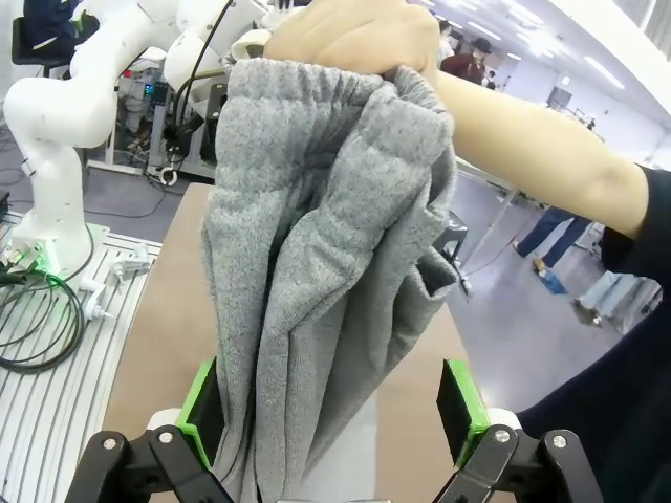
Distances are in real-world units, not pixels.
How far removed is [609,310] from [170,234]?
11.881ft

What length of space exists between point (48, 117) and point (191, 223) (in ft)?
1.155

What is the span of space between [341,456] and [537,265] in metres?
3.386

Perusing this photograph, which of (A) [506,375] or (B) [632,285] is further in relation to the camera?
(B) [632,285]

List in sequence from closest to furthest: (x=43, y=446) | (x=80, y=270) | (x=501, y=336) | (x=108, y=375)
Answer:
(x=43, y=446)
(x=108, y=375)
(x=80, y=270)
(x=501, y=336)

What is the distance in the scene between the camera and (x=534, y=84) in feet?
16.779

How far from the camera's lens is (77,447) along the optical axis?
1.432ft

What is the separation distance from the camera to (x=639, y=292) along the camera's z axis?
2.826 meters

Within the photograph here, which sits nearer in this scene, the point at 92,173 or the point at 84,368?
the point at 84,368

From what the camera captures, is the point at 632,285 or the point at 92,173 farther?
the point at 632,285

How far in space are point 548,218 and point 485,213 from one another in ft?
2.696

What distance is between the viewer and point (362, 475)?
1.463 ft

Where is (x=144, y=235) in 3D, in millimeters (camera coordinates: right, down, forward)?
(-1049, -139, 1900)

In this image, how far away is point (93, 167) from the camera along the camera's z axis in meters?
2.165

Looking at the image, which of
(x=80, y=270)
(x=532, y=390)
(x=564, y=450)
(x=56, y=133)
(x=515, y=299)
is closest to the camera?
(x=564, y=450)

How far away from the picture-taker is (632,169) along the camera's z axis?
29.7 centimetres

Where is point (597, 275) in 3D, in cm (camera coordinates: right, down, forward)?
(320.1, 17.6, 390.6)

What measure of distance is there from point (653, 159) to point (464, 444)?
702.8 centimetres

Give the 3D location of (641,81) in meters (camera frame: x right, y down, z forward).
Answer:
(3.670, -2.162, 3.119)

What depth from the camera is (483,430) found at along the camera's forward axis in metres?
0.092

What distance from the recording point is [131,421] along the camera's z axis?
391 mm

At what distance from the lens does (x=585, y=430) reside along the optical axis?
419 millimetres

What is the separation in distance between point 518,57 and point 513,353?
195.08 inches
